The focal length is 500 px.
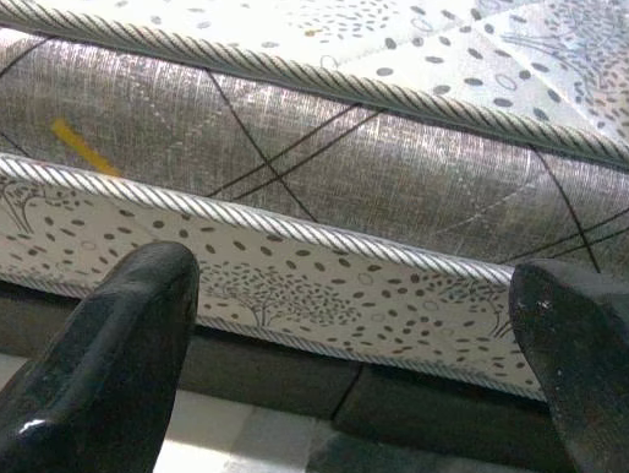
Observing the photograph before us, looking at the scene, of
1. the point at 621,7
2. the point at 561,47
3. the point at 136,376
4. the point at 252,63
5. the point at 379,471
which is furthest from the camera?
the point at 379,471

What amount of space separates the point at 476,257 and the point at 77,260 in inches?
9.28

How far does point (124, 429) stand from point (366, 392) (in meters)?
0.364

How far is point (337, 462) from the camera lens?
524 mm

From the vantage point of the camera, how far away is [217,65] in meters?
0.212

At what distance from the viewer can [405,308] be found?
0.277 metres

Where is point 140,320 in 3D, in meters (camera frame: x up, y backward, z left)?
(-0.012, -0.069, 0.024)

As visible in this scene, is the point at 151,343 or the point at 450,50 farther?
the point at 450,50

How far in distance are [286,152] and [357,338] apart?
0.153 metres

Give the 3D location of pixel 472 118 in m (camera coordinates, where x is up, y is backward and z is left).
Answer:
(0.049, -0.206, -0.066)

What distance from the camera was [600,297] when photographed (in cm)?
7.3

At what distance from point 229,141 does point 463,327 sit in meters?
0.168

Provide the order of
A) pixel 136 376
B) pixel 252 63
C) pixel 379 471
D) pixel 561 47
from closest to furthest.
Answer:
1. pixel 136 376
2. pixel 252 63
3. pixel 561 47
4. pixel 379 471

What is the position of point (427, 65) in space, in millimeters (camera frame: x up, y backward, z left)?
(76, -221, -51)

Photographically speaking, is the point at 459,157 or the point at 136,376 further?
the point at 459,157

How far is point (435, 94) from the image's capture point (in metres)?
0.208

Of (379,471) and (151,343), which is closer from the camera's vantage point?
(151,343)

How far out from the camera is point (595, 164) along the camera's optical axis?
21.0cm

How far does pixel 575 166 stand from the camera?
21.0 cm

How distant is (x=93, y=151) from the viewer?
233 millimetres

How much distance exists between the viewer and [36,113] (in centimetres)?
22.6

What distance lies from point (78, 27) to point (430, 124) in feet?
0.506
